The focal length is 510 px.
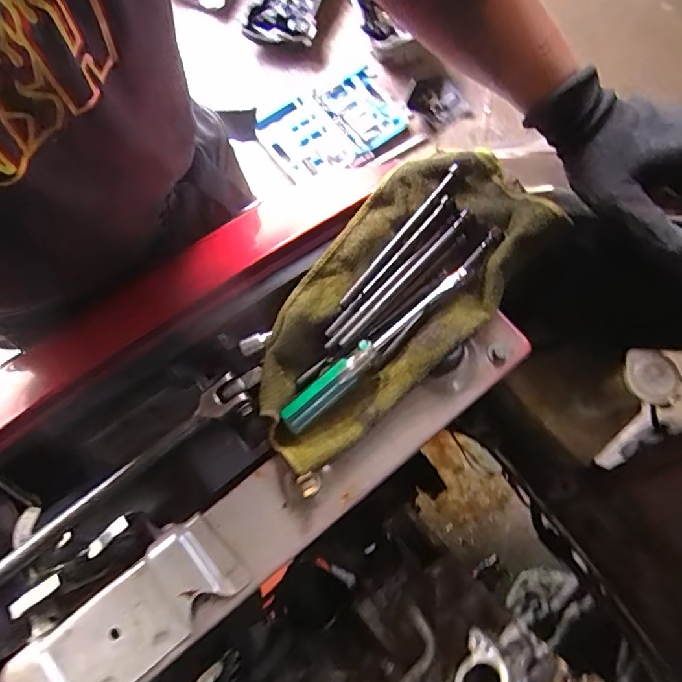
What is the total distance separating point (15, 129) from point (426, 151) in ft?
4.532

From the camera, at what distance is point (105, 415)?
1.432ft

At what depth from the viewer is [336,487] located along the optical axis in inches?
15.45

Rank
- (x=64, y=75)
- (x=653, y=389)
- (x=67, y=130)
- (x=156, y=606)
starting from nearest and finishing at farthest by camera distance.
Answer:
(x=64, y=75), (x=67, y=130), (x=156, y=606), (x=653, y=389)

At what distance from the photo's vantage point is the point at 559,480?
632 millimetres

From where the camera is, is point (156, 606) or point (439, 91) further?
point (439, 91)

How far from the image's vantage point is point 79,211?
31.3 centimetres

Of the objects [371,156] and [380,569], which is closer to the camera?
[380,569]

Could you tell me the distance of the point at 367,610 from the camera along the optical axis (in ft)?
2.182

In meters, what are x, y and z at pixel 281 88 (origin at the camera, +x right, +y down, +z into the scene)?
(-0.180, -0.758, 1.545)

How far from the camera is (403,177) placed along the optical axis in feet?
1.381

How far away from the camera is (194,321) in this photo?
0.443m

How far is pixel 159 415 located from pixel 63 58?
0.269m

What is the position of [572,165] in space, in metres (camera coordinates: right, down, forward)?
(0.172, -0.130, 0.382)

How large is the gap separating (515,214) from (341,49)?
1402 millimetres

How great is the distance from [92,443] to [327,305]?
0.750 ft

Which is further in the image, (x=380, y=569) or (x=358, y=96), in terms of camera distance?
(x=358, y=96)

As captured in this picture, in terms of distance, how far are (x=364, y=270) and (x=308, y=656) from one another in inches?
21.13

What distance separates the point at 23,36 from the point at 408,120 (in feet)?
4.726

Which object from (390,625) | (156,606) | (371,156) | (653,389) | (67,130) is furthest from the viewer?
(371,156)

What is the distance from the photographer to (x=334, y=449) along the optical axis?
38.4 centimetres

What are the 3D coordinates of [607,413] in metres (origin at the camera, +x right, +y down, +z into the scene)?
(0.268, 0.073, 0.518)

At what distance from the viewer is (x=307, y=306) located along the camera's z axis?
1.342 ft
